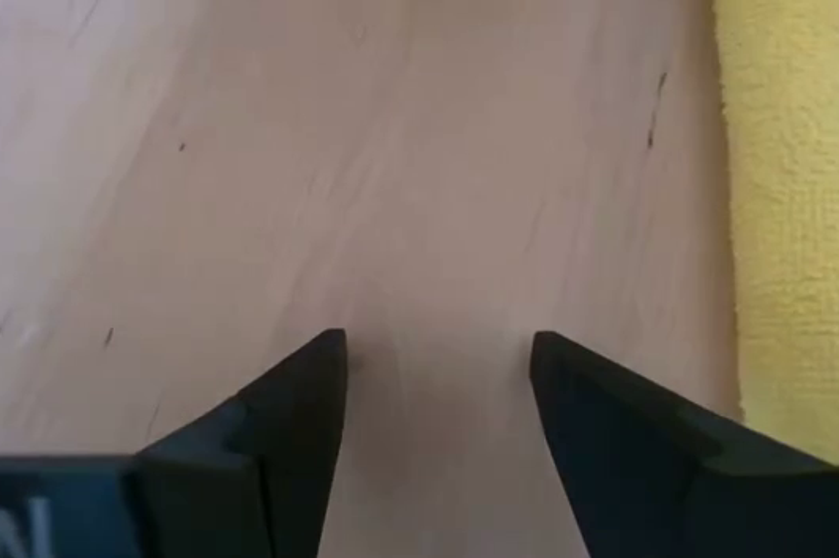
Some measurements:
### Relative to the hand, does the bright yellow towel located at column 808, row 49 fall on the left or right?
Right, as far as I can tell.

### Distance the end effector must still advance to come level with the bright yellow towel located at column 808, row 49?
Approx. 0.02 meters.

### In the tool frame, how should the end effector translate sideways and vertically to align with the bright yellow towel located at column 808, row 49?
Move the gripper 0.08 meters right and 0.06 meters up.

